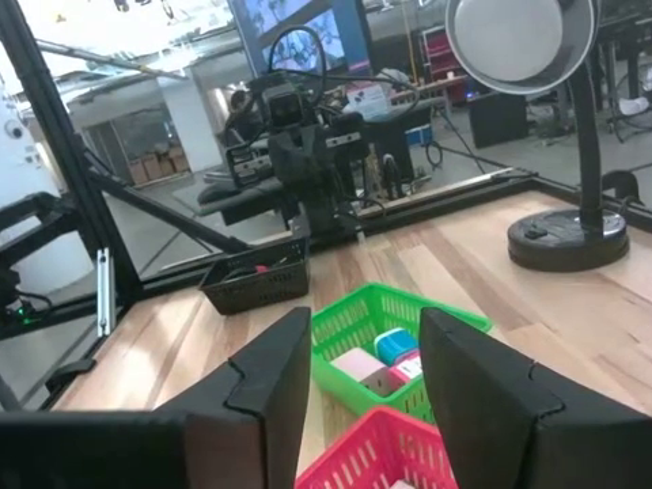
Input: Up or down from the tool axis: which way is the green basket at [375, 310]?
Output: down
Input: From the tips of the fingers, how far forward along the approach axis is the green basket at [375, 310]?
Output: 296 millimeters
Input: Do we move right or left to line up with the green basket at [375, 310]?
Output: right
